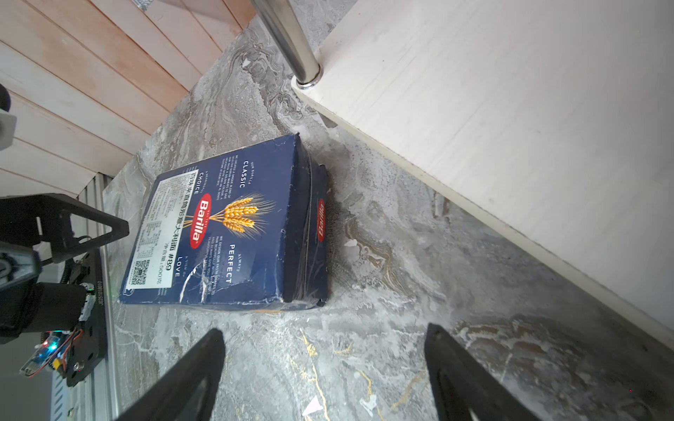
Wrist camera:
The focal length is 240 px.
hand lateral shift for the narrower blue Barilla pack at (230, 246): Left 81mm
forward gap from the fingertips along the approach axis to the narrower blue Barilla pack at (230, 246): 104mm
